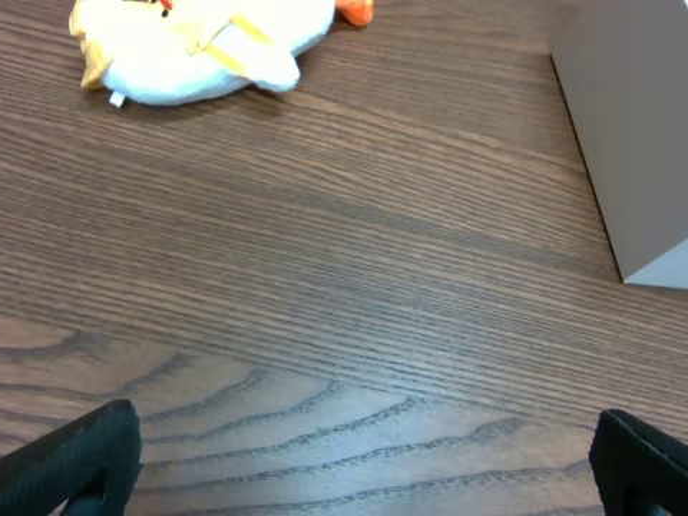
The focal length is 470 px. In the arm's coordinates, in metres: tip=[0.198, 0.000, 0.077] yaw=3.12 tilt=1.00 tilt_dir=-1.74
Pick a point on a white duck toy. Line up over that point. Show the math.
White duck toy: at (174, 50)
Where the gripper would land: (311, 469)
Gap right in the image ≈ -0.080 m
Gap up in the image ≈ 0.170 m
Image right, in the arm's axes = (cos(yaw), sin(yaw)) = (cos(3.12), sin(3.12)) = (-1.000, 0.022)
Image up, in the arm's axes = (-sin(yaw), cos(yaw)) = (-0.022, -1.000)
Move = gap right * image right + gap up * image up = -0.080 * (-1.000, 0.022) + 0.170 * (-0.022, -1.000) = (0.076, -0.172) m
Goal = tip + move = (0.198, 0.000) + (0.076, -0.172) = (0.274, -0.172) m
Distance to move = sqrt(0.076^2 + (-0.172)^2) = 0.188 m
Lined up before moving (within 0.02 m)? 0.188 >= 0.02, so no
